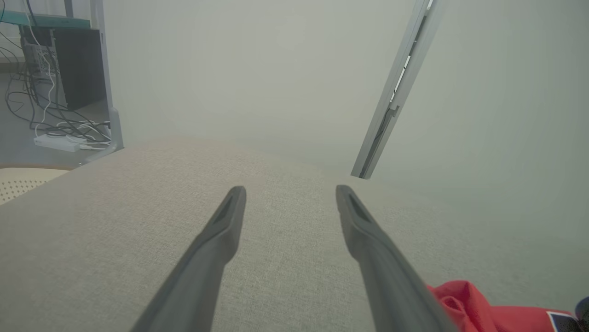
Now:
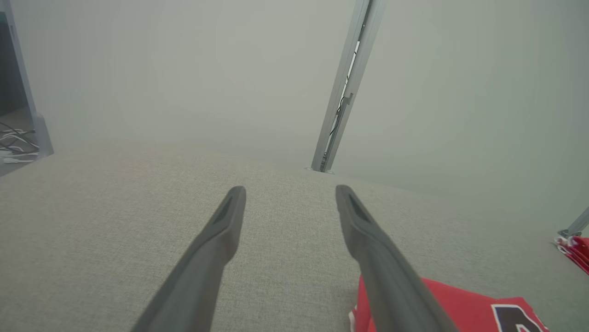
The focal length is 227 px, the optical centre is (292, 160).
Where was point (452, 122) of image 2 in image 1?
[502, 140]
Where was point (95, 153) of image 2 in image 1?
[175, 144]
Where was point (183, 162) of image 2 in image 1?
[245, 158]
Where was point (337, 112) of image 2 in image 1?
[381, 123]
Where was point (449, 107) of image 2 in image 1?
[500, 124]
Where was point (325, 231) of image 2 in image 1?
hidden
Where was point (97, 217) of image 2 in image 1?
[186, 195]
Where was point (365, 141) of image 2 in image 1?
[408, 152]
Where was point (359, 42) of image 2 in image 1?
[409, 57]
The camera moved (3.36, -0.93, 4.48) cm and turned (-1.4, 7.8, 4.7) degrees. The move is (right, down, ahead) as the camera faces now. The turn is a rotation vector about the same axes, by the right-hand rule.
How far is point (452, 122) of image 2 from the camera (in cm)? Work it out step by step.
In image 1: (502, 140)
Lens distortion: too large to triangulate
Estimated depth ~ 67.8 cm
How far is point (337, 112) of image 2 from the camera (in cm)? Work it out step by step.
In image 1: (381, 123)
Lens distortion: small
Without the rotation = (381, 123) rotated by (1.4, -7.8, -4.7) degrees = (344, 113)
Parallax in x = 344 - 337 = 7 px, too small to triangulate
Estimated depth ~ 69.4 cm
